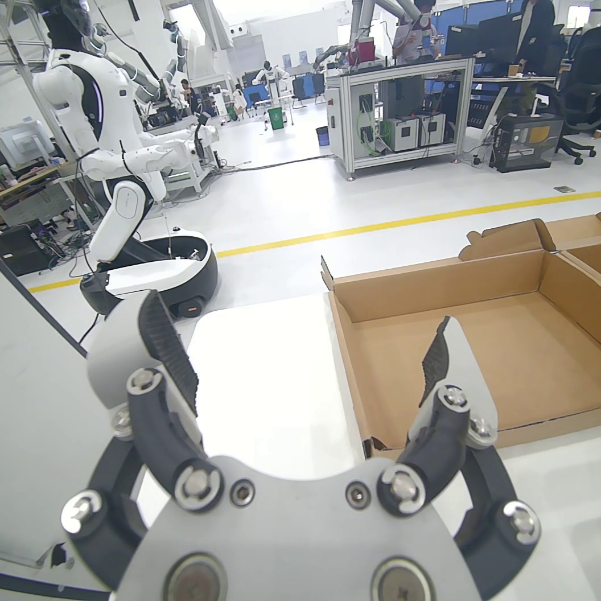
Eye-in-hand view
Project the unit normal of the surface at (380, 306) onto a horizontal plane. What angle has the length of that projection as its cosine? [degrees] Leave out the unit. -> 23
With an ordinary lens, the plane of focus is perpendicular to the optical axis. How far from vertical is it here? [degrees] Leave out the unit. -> 40
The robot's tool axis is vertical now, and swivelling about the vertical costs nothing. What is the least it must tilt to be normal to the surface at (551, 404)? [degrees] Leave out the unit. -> 3
